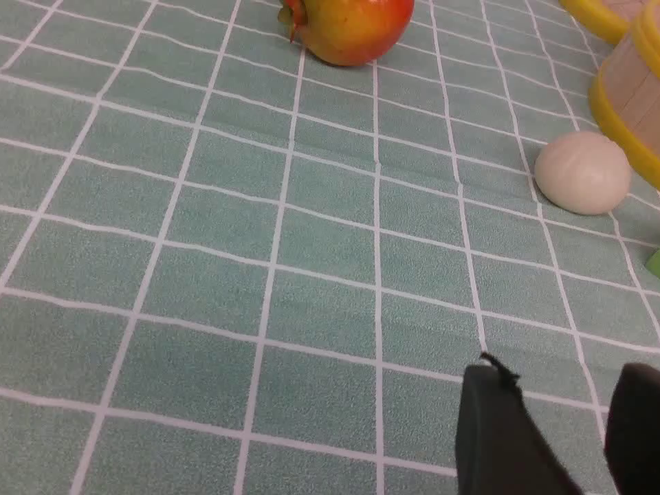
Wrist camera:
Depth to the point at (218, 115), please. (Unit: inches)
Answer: 12.7 in
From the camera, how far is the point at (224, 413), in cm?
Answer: 21.2 cm
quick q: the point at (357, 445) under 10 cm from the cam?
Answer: No
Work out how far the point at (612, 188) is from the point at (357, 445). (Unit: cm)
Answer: 21.6 cm
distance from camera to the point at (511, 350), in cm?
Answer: 27.1 cm
